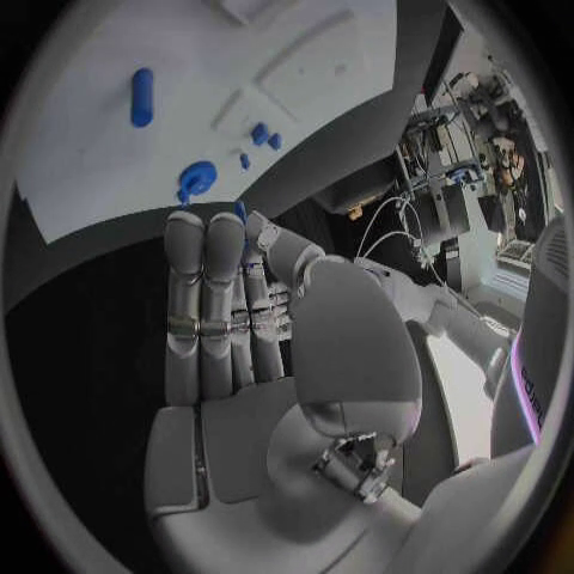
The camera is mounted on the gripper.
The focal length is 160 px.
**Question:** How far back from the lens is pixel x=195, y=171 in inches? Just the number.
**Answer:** 7.8

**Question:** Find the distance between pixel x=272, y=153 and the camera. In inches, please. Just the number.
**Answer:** 10.5

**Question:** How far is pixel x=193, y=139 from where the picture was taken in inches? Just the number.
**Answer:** 5.8

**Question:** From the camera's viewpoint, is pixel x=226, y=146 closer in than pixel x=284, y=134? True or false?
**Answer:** true

